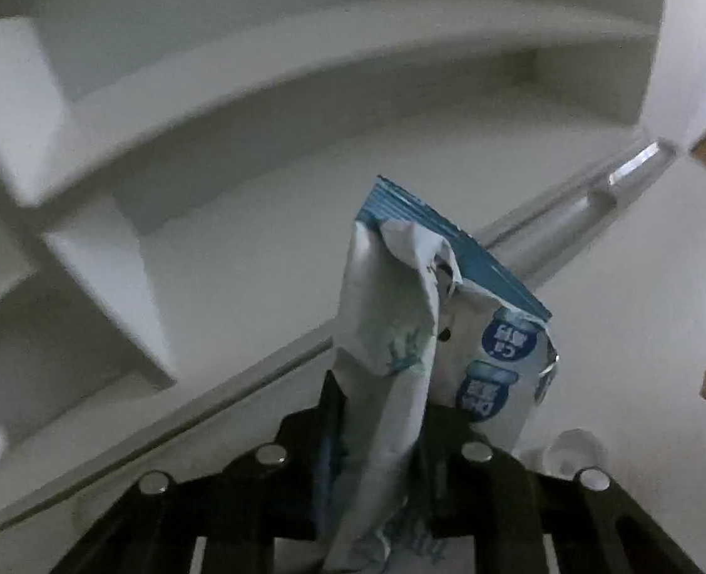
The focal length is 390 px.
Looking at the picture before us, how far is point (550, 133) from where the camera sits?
0.923 feet

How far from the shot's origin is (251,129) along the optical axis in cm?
23.4

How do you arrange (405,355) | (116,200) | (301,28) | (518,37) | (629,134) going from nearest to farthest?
1. (405,355)
2. (518,37)
3. (301,28)
4. (116,200)
5. (629,134)

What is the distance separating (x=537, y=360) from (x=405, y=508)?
58 mm

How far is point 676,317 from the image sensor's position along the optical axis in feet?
0.520

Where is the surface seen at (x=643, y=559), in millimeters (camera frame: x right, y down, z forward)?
(53, 51, 41)

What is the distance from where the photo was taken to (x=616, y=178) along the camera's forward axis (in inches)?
9.37

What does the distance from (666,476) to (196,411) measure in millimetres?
214

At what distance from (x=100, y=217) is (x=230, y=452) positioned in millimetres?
135

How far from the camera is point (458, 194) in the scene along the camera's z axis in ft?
0.776

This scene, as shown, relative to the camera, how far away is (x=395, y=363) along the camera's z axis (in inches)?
3.80

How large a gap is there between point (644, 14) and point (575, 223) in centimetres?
24.0

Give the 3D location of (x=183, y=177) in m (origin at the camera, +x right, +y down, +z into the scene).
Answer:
(-0.112, -0.071, 0.227)

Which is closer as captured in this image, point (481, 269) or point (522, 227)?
point (481, 269)

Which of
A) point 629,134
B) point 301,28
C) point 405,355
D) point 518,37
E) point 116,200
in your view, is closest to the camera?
point 405,355

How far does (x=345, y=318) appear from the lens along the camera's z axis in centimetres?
10.5

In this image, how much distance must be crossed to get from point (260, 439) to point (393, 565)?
0.083 meters

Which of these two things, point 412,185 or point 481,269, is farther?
point 412,185

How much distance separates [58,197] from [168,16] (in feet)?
0.480

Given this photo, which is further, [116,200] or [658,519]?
[116,200]

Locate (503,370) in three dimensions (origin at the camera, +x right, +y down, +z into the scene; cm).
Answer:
(4.4, 2.5, 10.5)

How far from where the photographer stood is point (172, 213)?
237 millimetres

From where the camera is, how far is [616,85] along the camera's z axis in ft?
0.906
